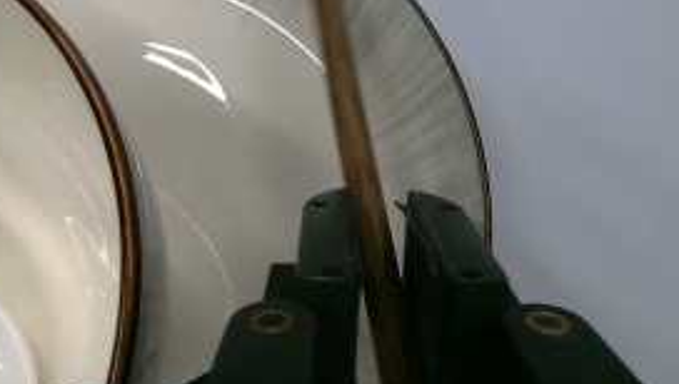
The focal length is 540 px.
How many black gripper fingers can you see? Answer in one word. Two
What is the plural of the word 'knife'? The plural of 'knife' is 'knives'.
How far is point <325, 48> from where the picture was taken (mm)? 135 millimetres or so.
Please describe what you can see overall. My dark gripper is around a thin brown stick, above shiny white dishware with brown rims. Light reflects off the glossy dishes, and a plain pale surface fills the right side of the view.
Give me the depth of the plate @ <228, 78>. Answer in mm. The depth is 143 millimetres.
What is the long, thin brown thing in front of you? It is a slender stick that looks like wood, though I can't tell exactly what it is for.
